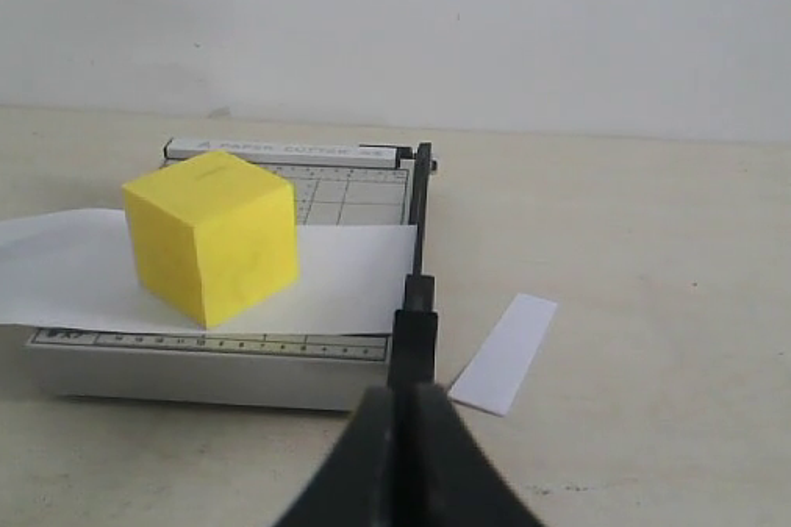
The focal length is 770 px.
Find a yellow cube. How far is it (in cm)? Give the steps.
Location: (210, 235)
Edge pixels: (136, 264), (296, 210)
Size in the image = √((296 - 136)² + (264 - 210)²) = 169 px
Physical size ≈ 8.7 cm
Depth = focal length · physical size / size in the image = 770 · 8.7 / 169 = 39.6 cm
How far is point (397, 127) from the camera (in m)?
0.690
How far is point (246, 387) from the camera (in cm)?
37.9
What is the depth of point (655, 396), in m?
0.401
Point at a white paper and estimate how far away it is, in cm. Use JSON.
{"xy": [19, 271], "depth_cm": 42.1}
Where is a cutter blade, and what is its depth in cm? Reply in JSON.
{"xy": [416, 302], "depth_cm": 35.7}
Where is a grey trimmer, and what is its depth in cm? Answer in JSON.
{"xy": [207, 365], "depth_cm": 37.3}
